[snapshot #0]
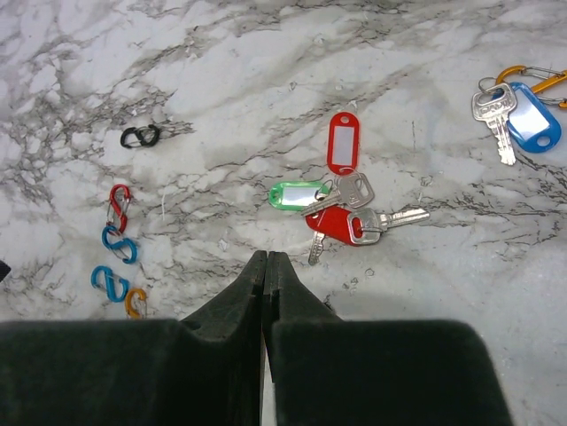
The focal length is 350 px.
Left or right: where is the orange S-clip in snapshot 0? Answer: right
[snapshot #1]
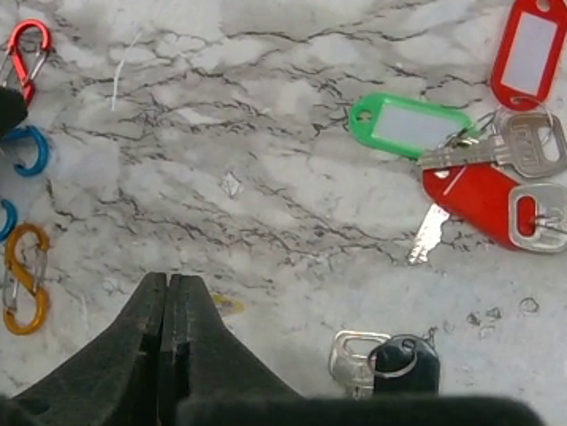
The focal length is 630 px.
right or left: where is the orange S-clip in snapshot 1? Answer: left
